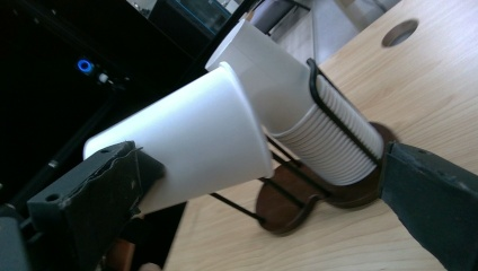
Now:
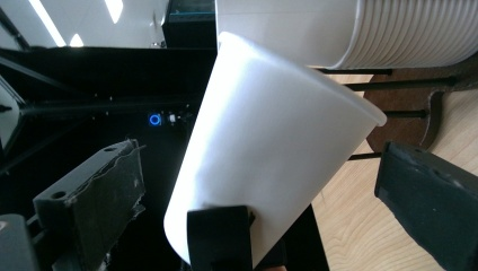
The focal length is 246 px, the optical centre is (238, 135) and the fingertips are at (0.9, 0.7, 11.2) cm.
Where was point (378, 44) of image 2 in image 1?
[305, 141]
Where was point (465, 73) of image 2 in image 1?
[335, 194]
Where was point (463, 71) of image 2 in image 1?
[336, 192]
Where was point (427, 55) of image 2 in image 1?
[325, 168]
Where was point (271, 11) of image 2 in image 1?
[256, 64]
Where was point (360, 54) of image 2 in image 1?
[292, 139]
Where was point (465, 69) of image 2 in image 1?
[337, 191]
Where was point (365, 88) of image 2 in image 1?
[281, 163]
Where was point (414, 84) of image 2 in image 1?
[309, 182]
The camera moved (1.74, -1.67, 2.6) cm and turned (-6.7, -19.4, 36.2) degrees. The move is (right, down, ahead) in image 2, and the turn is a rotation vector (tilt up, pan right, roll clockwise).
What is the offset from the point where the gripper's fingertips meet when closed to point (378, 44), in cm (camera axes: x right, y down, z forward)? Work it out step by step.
Same point in image 1: (305, 141)
Lens distortion: small
Without the rotation = (305, 141) rotated by (6.7, 19.4, -36.2) degrees = (382, 35)
Parallax in y = 35 - 44 = -9 px, too small to triangulate
Depth by eye ≈ 16.4 cm
Right of the camera = (x - centre x) · depth / focal length = (378 - 238) · 16.4 / 246 = 9.3 cm
Down from the camera = (y - centre y) · depth / focal length = (44 - 135) · 16.4 / 246 = -6.1 cm
From the fingertips = (right, down, depth) - fingertips = (9.3, -6.1, 16.4) - (0.9, 0.7, 11.2) = (8.4, -6.8, 5.2) cm
Would the fingertips close on that exact spot? no
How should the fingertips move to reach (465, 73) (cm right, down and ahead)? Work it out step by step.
Same point in image 1: (335, 194)
Lens distortion: small, but the shift is too small to rely on once the turn is undone
Depth by eye ≈ 18.6 cm
Right of the camera = (x - centre x) · depth / focal length = (465 - 238) · 18.6 / 246 = 17.2 cm
Down from the camera = (y - centre y) · depth / focal length = (73 - 135) · 18.6 / 246 = -4.7 cm
From the fingertips = (right, down, depth) - fingertips = (17.2, -4.7, 18.6) - (0.9, 0.7, 11.2) = (16.3, -5.4, 7.4) cm
Would the fingertips close on that exact spot? no
